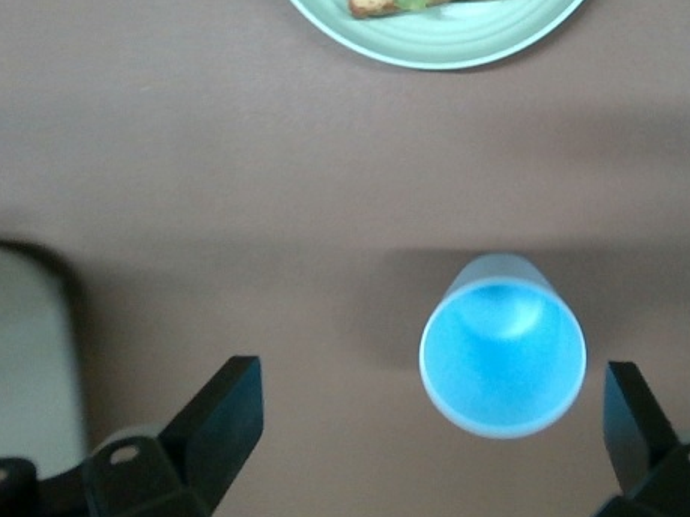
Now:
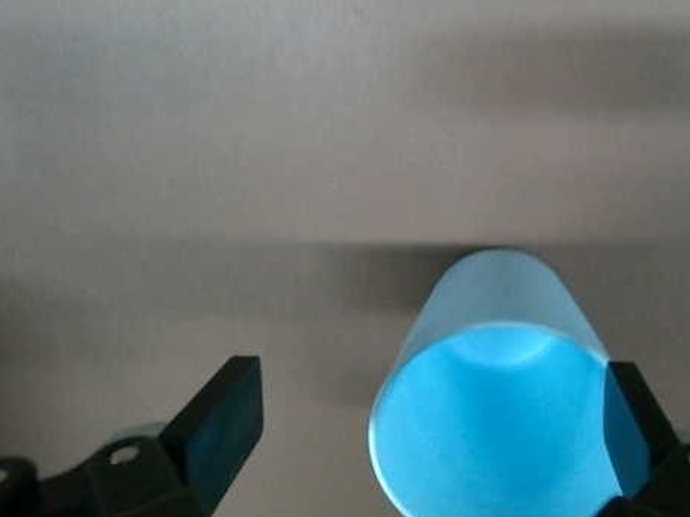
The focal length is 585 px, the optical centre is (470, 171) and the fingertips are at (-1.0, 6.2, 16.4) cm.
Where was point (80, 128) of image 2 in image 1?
[218, 169]
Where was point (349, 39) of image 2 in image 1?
[402, 112]
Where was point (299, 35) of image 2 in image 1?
[370, 109]
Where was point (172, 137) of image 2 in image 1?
[279, 175]
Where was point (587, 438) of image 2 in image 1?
[558, 371]
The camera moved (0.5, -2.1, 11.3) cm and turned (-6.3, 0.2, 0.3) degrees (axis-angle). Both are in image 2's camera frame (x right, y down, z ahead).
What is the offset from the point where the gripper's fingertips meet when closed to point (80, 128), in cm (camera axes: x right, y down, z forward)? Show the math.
In image 1: (218, 169)
Lens distortion: small
Corrected for the turn = (218, 169) rotated by (6.3, -0.2, -0.3) degrees = (214, 106)
Parallax in x = 214 − 80 = 134 px
Pixels from centre = 214 − 470 = -256 px
Depth = (focal length × move right − pixels from centre × move ahead) ÷ parallax = (585 × 0.5 − (-256) × 11.3) ÷ 134 = (292.5 − (-2892.8)) ÷ 134 = 3185.3 ÷ 134 = 23.8 cm
Right of the camera ≈ -16.1 cm
Down from the camera ≈ -1.8 cm
From the fingertips = (right, down, depth) − fingertips = (-16.1, -1.8, 23.8) − (-1.0, 6.2, 16.4) = (-15.1, -8.0, 7.4) cm
Between the fingers? no
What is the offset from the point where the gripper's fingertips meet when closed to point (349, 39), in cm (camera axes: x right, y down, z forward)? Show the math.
In image 1: (402, 112)
Lens distortion: small
Corrected for the turn = (402, 112) rotated by (6.3, -0.2, -0.3) degrees = (398, 46)
Parallax in x = 398 − 349 = 49 px
Pixels from centre = 398 − 470 = -72 px
Depth = (focal length × move right − pixels from centre × move ahead) ÷ parallax = (585 × 0.5 − (-72) × 11.3) ÷ 49 = (292.5 − (-813.6)) ÷ 49 = 1106.1 ÷ 49 = 22.6 cm
Right of the camera = (x − centre x) × depth ÷ focal length = (349 − 470) × 22.6 ÷ 585 = -4.7 cm
Down from the camera = (y − centre y) × depth ÷ focal length = (39 − 171) × 22.6 ÷ 585 = -5.1 cm
From the fingertips = (right, down, depth) − fingertips = (-4.7, -5.1, 22.6) − (-1.0, 6.2, 16.4) = (-3.7, -11.3, 6.2) cm
Between the fingers? no
